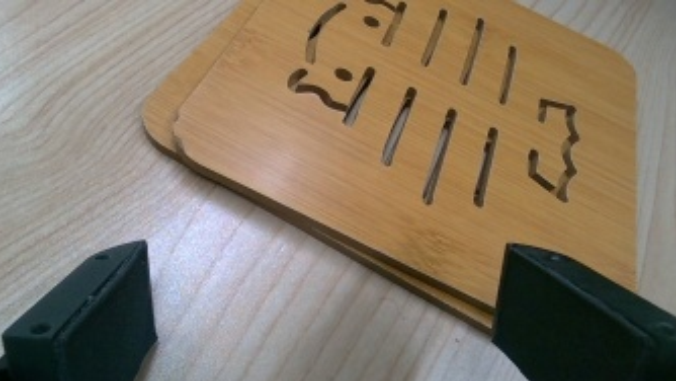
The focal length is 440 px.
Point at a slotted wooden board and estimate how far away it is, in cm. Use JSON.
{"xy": [262, 132], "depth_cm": 12.3}
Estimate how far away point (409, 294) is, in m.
0.119
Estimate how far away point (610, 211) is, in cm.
14.0
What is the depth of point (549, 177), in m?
0.141
